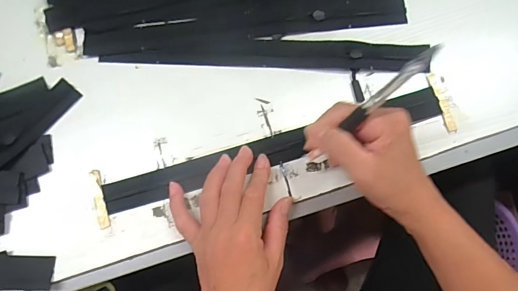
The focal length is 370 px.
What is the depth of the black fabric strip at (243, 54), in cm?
40.4
